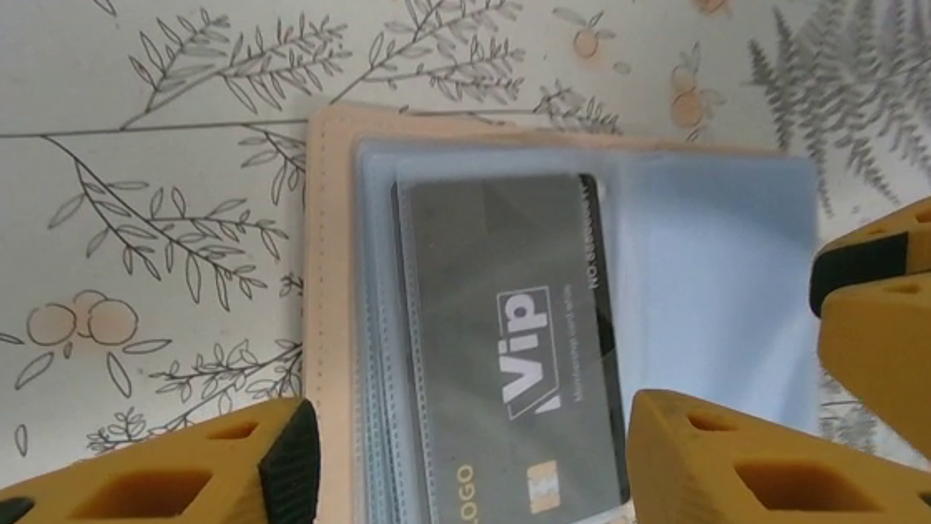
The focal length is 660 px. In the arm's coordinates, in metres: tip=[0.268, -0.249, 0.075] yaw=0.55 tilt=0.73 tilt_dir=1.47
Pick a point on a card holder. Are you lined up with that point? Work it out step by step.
Card holder: at (331, 283)
Going straight down, the gripper lands at: (339, 367)
Offset right in the image ≈ -0.002 m
Offset up in the image ≈ 0.019 m
Image right, in the arm's axes = (cos(yaw), sin(yaw)) = (cos(0.55), sin(0.55)) = (0.853, 0.523)
Image up, in the arm's axes = (-sin(yaw), cos(yaw)) = (-0.523, 0.853)
Move = offset right × image right + offset up × image up = -0.002 × (0.853, 0.523) + 0.019 × (-0.523, 0.853) = (-0.012, 0.015) m
Goal = tip + move = (0.268, -0.249) + (-0.012, 0.015) = (0.256, -0.234) m
Length of the move = √((-0.012)² + 0.015²) = 0.019 m
Lined up (within 0.02 m)? 0.019 < 0.02, so yes
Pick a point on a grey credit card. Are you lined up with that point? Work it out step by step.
Grey credit card: at (499, 368)
Going straight down, the gripper lands at: (339, 367)
Offset right in the image ≈ 0.037 m
Offset up in the image ≈ -0.003 m
Image right, in the arm's axes = (cos(yaw), sin(yaw)) = (cos(0.55), sin(0.55)) = (0.853, 0.523)
Image up, in the arm's axes = (-sin(yaw), cos(yaw)) = (-0.523, 0.853)
Move = offset right × image right + offset up × image up = 0.037 × (0.853, 0.523) + (-0.003) × (-0.523, 0.853) = (0.033, 0.017) m
Goal = tip + move = (0.268, -0.249) + (0.033, 0.017) = (0.301, -0.232) m
Length of the move = √(0.033² + 0.017²) = 0.037 m
Lined up (within 0.02 m)? 0.037 ≥ 0.02, so no
